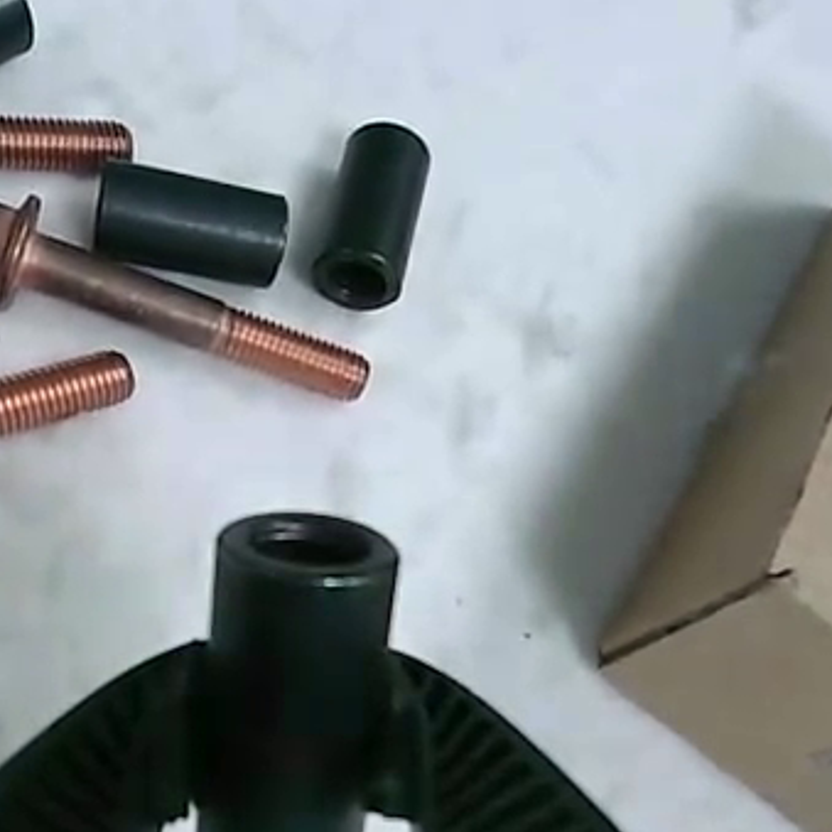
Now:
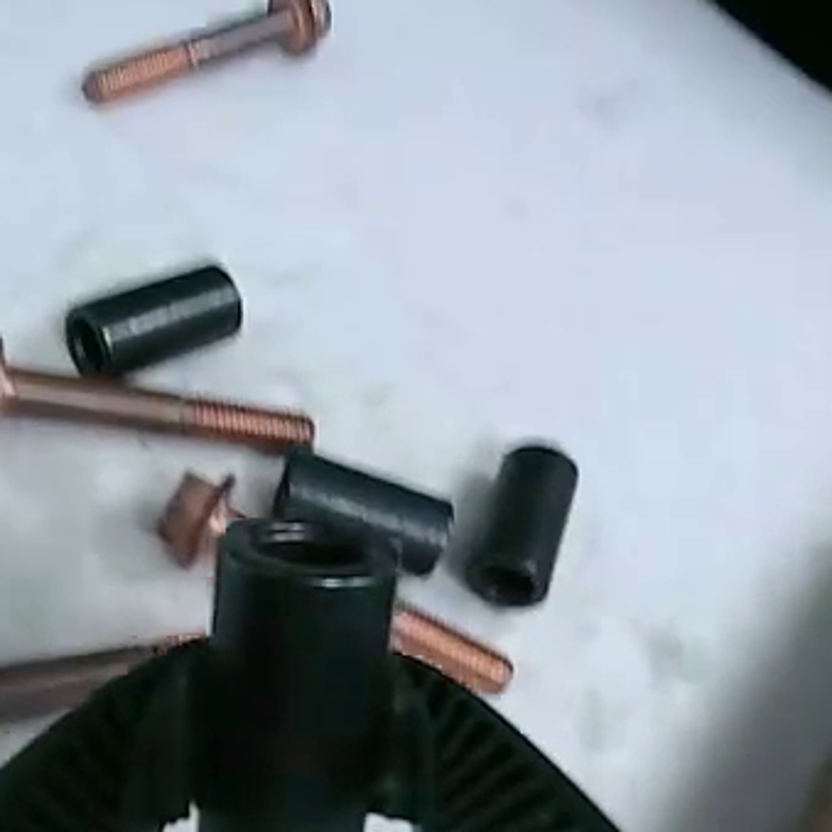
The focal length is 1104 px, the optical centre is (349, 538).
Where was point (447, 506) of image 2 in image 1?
[281, 201]
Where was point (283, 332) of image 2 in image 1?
[85, 34]
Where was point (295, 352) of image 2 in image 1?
[102, 54]
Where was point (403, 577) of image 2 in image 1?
[247, 290]
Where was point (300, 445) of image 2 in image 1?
[117, 158]
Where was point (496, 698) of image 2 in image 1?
[358, 403]
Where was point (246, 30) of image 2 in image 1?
out of view
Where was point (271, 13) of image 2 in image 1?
out of view
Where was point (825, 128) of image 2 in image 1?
out of view
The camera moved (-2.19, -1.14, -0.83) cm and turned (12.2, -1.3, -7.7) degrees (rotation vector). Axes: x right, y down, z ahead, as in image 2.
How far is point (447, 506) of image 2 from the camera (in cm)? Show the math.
In image 1: (281, 201)
Lens distortion: small
With the camera's turn undone = (281, 201) rotated by (-12.2, 1.3, 7.7) degrees = (337, 441)
Shift in x = 337 - 447 = -110 px
Pixels from centre = 337 - 349 = -12 px
Depth = (focal length × move right - pixels from centre × move ahead) / shift = (1104 × (-2.19) - (-12) × (-0.83)) / (-110) = (-2417.76 - 9.96) / (-110) = -2427.72 / (-110) = 22.1 cm
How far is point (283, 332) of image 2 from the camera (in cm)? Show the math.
In image 1: (85, 34)
Lens distortion: small
With the camera's turn undone = (85, 34) rotated by (-12.2, 1.3, 7.7) degrees = (179, 271)
Shift in x = 179 - 283 = -104 px
Pixels from centre = 179 - 349 = -170 px
Depth = (focal length × move right - pixels from centre × move ahead) / shift = (1104 × (-2.19) - (-170) × (-0.83)) / (-104) = (-2417.76 - 141.1) / (-104) = -2558.86 / (-104) = 24.6 cm
